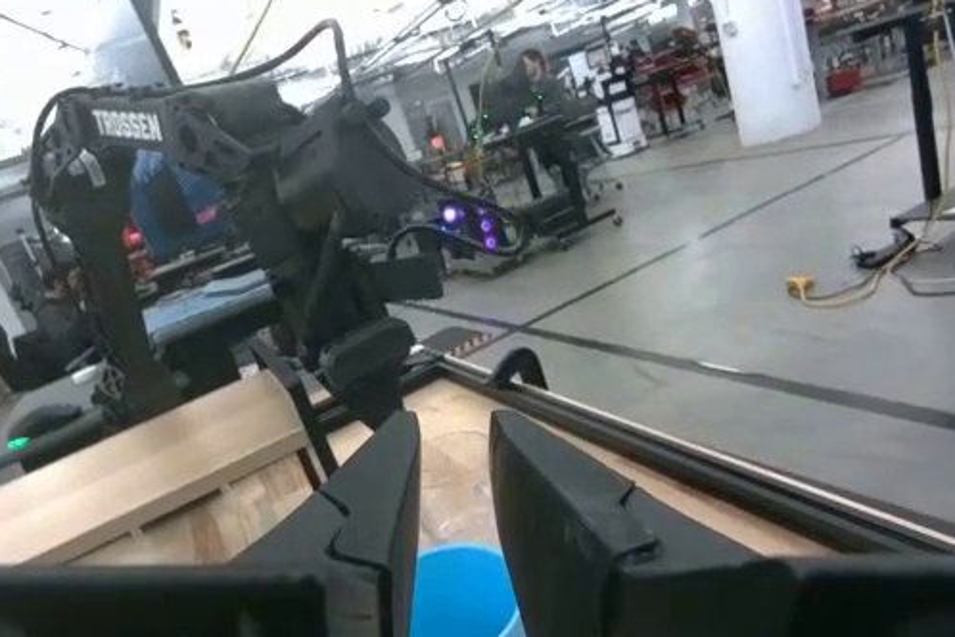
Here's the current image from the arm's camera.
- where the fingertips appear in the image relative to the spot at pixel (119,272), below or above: below
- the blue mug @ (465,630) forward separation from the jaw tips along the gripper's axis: 15.6 cm
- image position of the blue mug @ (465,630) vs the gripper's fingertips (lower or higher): lower
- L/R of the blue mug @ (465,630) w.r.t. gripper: right
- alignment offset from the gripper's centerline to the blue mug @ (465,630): right 2.7 cm and down 21.3 cm
